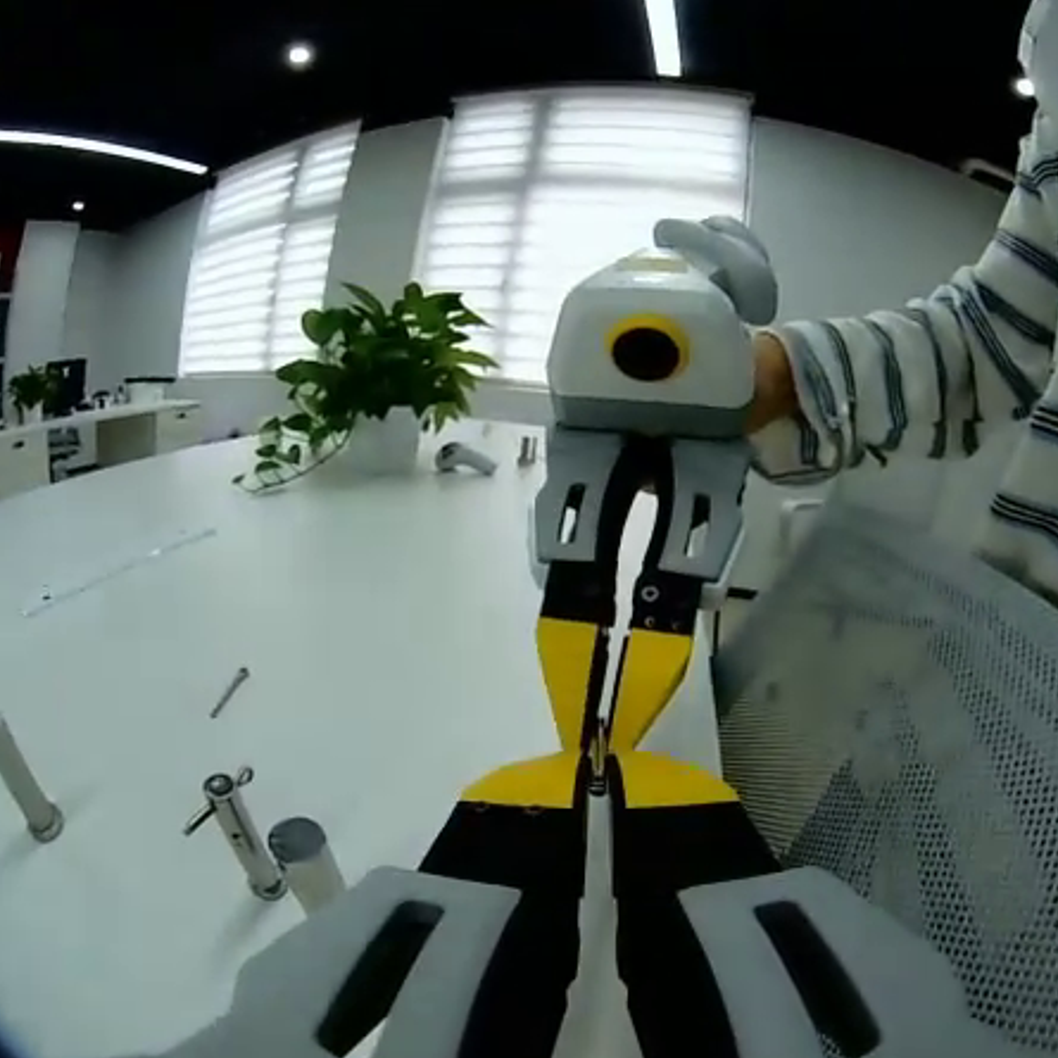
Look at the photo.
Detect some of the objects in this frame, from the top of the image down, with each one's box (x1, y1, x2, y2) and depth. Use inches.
1. green potted plant: [252, 283, 497, 487], 30.9 in
2. metal cylinder: [202, 773, 288, 901], 5.2 in
3. metal cylinder: [269, 818, 345, 913], 4.3 in

